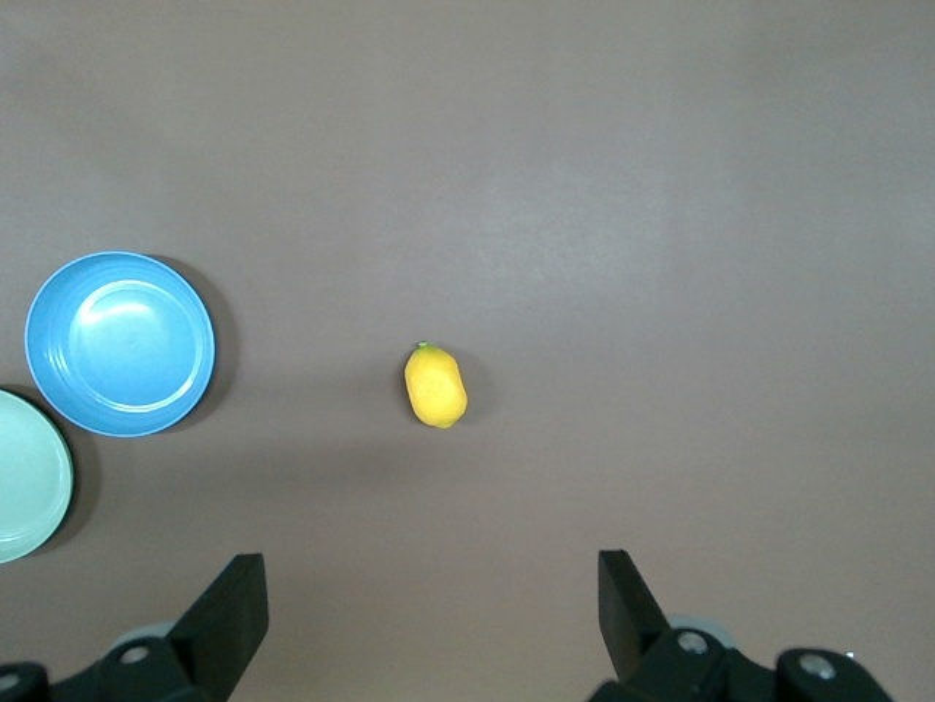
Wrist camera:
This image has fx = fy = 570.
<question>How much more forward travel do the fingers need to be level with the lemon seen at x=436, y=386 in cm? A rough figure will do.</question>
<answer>40</answer>
